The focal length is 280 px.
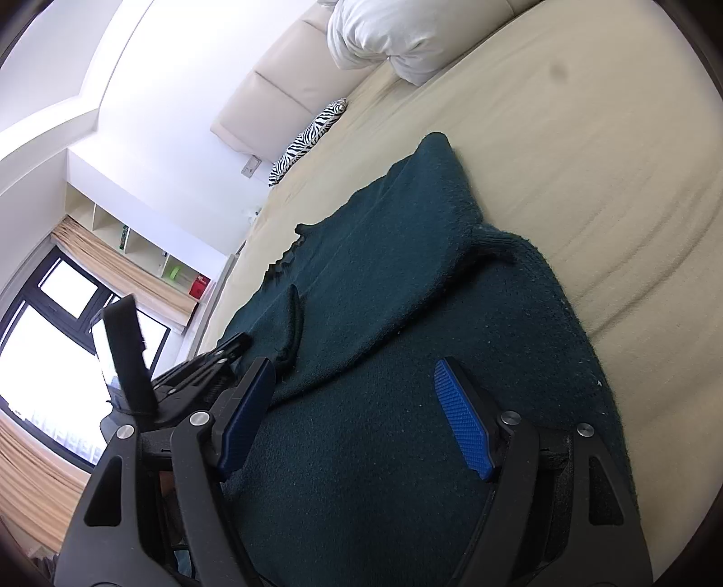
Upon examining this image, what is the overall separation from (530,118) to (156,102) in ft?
7.087

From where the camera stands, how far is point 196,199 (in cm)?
174.7

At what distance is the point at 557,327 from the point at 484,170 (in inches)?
4.61

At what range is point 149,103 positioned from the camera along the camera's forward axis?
1199 millimetres

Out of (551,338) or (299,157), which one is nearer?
(551,338)

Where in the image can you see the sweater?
[384, 316]

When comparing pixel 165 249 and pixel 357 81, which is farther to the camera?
pixel 165 249

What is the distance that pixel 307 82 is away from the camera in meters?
1.208

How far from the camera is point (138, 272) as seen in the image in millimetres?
1725

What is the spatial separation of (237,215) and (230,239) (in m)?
0.208

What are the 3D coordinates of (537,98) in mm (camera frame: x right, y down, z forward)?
(134, -143, 140)

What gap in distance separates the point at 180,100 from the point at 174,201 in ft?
2.368

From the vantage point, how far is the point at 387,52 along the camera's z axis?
1.072 ft

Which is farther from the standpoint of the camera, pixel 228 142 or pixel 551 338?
pixel 228 142

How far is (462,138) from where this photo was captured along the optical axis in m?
0.197

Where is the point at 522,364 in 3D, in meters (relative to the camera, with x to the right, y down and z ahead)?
(0.065, 0.030, 0.095)

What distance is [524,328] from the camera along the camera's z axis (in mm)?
101

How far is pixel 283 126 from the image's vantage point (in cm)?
139.4
